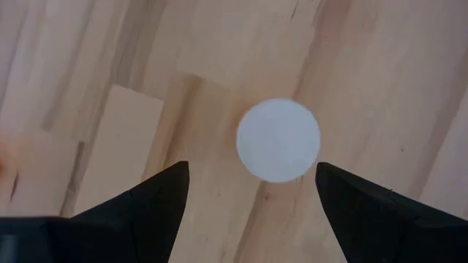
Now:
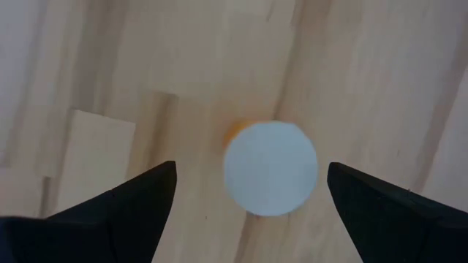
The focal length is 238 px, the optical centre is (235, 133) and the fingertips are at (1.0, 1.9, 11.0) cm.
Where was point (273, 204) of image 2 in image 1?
[282, 172]
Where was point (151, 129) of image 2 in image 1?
[178, 107]
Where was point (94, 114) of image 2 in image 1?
[129, 89]
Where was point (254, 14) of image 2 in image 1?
[280, 14]
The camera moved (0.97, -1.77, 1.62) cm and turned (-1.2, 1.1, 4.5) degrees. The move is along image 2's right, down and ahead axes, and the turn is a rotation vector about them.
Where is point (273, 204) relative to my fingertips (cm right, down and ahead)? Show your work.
In image 1: (282, 172)
Lens distortion: small
With the camera's turn undone = (282, 172) rotated by (1.2, -1.1, -4.5) degrees = (280, 163)
Shift in y = 163 - 204 = -41 px
Pixels from centre = 163 - 133 = 30 px
Depth = (focal length · move down - pixels from centre · move ahead) / shift = (238 · (-1.77) - 30 · 1.62) / (-41) = (-421.26 - 48.6) / (-41) = -469.86 / (-41) = 11.5 cm
Right of the camera = (x - centre x) · depth / focal length = (273 - 235) · 11.5 / 238 = 1.8 cm
Down from the camera = (y - centre y) · depth / focal length = (204 - 133) · 11.5 / 238 = 3.4 cm
From the fingertips = (right, down, depth) - fingertips = (1.8, 3.4, 11.5) - (1.0, 1.9, 11.0) = (0.8, 1.5, 0.5) cm
If I closed now, would that point be between the fingertips? maybe
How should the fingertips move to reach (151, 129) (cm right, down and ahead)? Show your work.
In image 1: (178, 107)
Lens distortion: small
With the camera's turn undone = (178, 107) rotated by (1.2, -1.1, -4.5) degrees = (171, 107)
Shift in y = 107 - 129 = -22 px
Pixels from centre = 107 - 133 = -26 px
Depth = (focal length · move down - pixels from centre · move ahead) / shift = (238 · (-1.77) - (-26) · 1.62) / (-22) = (-421.26 - (-42.12)) / (-22) = -379.14 / (-22) = 17.2 cm
Right of the camera = (x - centre x) · depth / focal length = (151 - 235) · 17.2 / 238 = -6.1 cm
Down from the camera = (y - centre y) · depth / focal length = (129 - 133) · 17.2 / 238 = -0.3 cm
From the fingertips = (right, down, depth) - fingertips = (-6.1, -0.3, 17.2) - (1.0, 1.9, 11.0) = (-7.1, -2.2, 6.2) cm
If I closed now, would that point be between the fingertips? no
